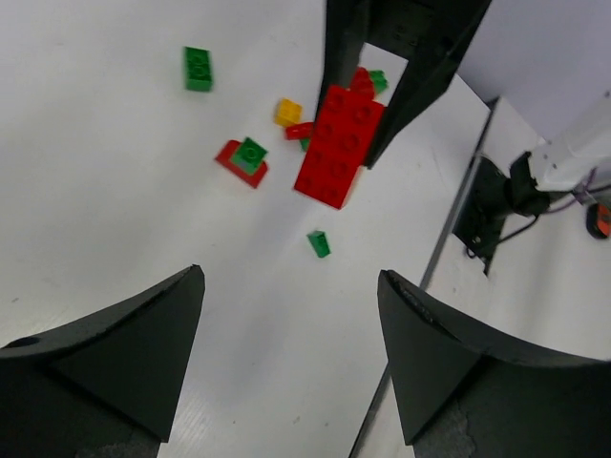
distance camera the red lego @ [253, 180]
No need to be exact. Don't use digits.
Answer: Four hundred sixty-three millimetres.
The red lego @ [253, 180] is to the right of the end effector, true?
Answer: No.
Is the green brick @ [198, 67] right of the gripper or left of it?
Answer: Left.
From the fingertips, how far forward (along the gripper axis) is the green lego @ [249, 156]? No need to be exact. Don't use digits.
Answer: Two hundred sixty-seven millimetres.
